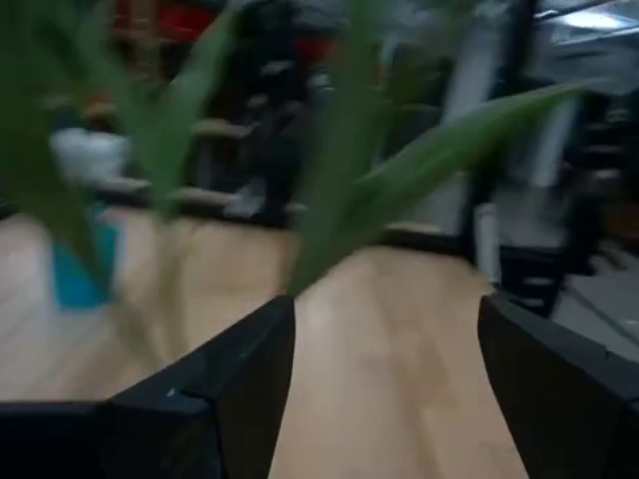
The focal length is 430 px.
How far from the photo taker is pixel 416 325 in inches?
20.52

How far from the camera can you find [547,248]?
0.87 m

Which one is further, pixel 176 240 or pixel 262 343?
pixel 176 240

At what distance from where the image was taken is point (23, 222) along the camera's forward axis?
636mm

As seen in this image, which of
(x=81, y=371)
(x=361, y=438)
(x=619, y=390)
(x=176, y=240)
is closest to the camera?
(x=619, y=390)

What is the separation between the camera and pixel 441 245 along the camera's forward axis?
80.3 centimetres

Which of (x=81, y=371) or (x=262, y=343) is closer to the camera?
(x=262, y=343)

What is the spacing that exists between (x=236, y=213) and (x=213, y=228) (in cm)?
5.6

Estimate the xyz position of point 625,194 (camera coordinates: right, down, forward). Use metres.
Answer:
(0.559, -0.082, 0.743)

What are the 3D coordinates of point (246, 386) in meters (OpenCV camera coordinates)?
(-0.012, 0.024, 0.071)

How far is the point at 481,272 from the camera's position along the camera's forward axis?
72.5cm

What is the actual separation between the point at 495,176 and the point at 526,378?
2.472 ft

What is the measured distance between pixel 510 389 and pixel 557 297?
0.86 metres

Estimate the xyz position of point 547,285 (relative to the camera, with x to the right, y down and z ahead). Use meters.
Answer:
(0.451, 0.091, 0.816)

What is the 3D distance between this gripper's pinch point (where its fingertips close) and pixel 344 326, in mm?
394

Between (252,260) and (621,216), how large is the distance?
68.1 centimetres

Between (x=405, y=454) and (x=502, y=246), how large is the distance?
24.13 inches

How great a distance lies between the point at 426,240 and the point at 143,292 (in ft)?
1.69

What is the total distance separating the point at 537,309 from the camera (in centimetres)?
82.5

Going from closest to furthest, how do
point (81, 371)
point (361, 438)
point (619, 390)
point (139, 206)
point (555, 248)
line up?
point (619, 390), point (361, 438), point (81, 371), point (139, 206), point (555, 248)

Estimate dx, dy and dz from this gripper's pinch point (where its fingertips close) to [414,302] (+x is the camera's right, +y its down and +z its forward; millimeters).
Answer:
(112, 66, 471)

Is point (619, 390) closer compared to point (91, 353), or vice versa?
point (619, 390)

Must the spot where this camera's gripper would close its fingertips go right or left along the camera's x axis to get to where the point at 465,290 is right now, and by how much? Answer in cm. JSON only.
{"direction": "right", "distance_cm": 20.6}

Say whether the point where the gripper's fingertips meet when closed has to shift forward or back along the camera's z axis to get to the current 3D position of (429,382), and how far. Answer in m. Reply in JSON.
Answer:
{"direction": "forward", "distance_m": 0.306}

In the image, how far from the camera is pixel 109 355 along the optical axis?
388 mm

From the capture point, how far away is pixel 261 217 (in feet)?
2.55

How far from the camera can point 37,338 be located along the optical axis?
397mm
